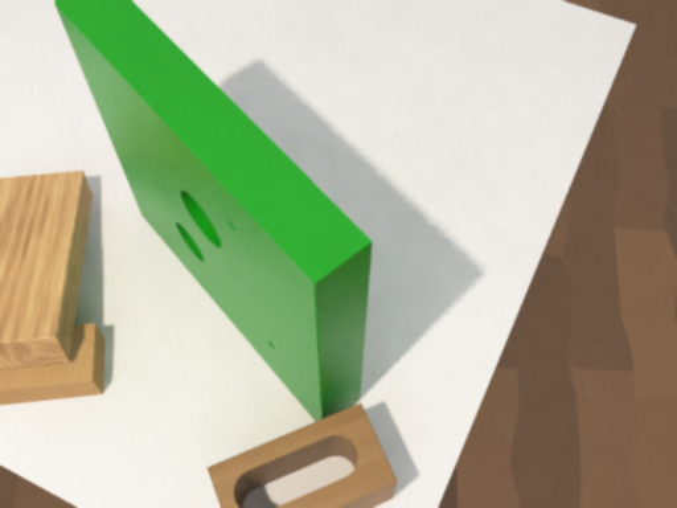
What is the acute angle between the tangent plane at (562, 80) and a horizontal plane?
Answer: About 0°.
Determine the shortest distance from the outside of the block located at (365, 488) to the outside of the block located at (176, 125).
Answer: About 0.5cm.
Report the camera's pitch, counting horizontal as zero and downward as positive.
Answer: About 60°.
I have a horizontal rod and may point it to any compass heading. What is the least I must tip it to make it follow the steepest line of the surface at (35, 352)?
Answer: About 78°.
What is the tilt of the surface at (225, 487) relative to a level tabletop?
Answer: About 0°.
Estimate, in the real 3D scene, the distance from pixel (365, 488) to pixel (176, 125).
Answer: About 17.8cm.
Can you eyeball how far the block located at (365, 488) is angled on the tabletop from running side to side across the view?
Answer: About 23°.
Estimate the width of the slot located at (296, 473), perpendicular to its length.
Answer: About 2.0cm.
